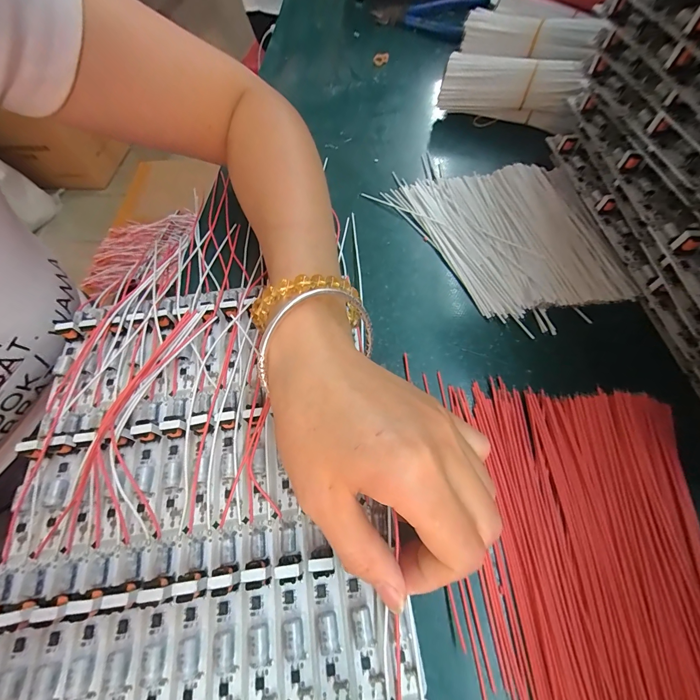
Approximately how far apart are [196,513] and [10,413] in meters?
0.16

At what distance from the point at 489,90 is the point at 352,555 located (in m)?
0.35

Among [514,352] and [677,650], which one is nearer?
[677,650]

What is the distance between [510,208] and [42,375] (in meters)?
0.36

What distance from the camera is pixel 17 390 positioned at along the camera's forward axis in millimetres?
211

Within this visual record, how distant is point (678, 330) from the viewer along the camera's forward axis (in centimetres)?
18.9

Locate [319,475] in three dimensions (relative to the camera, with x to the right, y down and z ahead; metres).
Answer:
(-0.011, 0.048, 0.125)

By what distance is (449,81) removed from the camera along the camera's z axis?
11.52 inches

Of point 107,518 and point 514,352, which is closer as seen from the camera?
point 107,518

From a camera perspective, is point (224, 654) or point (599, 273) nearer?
point (224, 654)

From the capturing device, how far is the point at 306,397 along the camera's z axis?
0.13 meters

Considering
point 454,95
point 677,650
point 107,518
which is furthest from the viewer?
point 454,95

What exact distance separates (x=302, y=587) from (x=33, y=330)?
0.734ft

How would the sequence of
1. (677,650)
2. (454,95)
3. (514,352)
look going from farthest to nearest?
1. (454,95)
2. (514,352)
3. (677,650)

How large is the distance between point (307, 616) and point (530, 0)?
47.6cm

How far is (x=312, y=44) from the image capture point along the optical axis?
1.04 meters

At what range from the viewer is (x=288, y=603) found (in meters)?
0.15

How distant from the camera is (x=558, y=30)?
0.26 meters

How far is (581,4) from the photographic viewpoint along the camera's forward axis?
0.27m

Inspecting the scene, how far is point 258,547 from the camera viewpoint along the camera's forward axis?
6.14 inches

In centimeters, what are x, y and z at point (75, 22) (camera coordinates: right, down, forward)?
(-14.5, -17.3, 17.3)

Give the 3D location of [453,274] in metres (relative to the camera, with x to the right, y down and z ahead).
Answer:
(0.076, -0.056, 0.240)

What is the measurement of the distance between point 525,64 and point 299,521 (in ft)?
1.23
